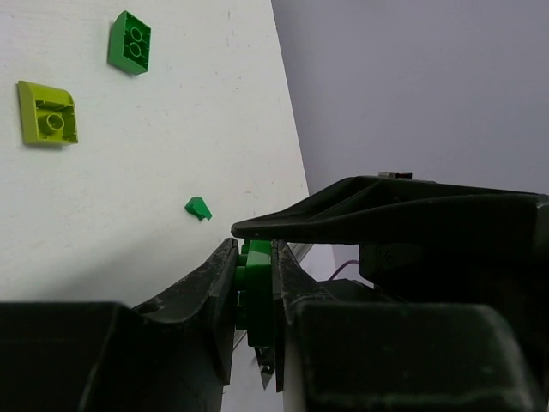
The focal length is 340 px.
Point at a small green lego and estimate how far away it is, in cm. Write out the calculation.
Position in the image: (48, 119)
Endpoints: (45, 86), (50, 144)
Apparent span = √((50 − 45)² + (144 − 86)²) = 58 px
True span ≈ 4.5 cm
Distance from the camera = focal length × true span ÷ apparent span = 340 × 4.5 ÷ 58 = 26.4 cm
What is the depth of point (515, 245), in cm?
10.7
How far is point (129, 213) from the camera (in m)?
0.344
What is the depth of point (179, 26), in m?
0.416
